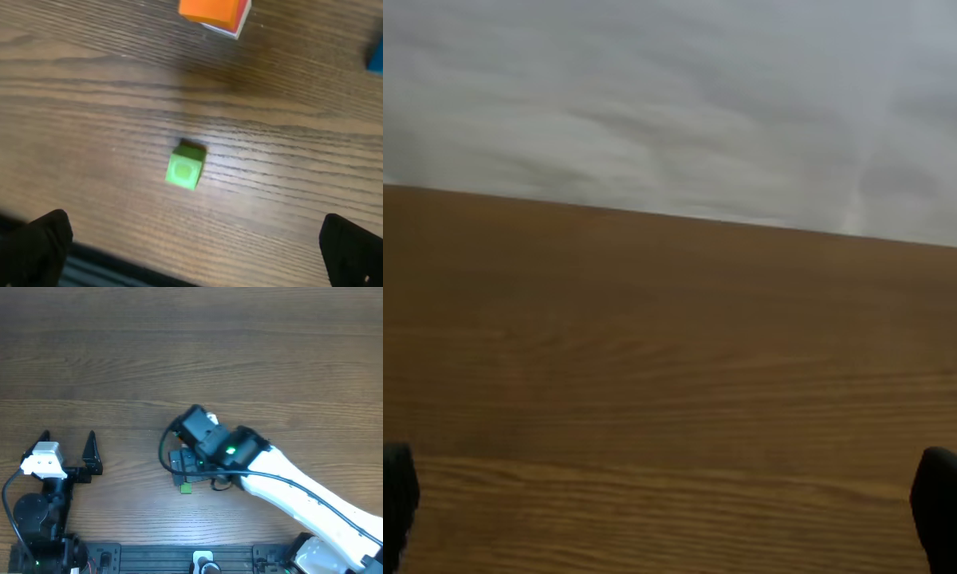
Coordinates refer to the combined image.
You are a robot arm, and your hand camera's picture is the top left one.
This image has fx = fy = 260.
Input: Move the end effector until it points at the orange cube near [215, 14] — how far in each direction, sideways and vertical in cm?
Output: 0.9 to the right / 7.0 up
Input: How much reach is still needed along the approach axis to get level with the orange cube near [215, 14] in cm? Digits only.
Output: 6.7
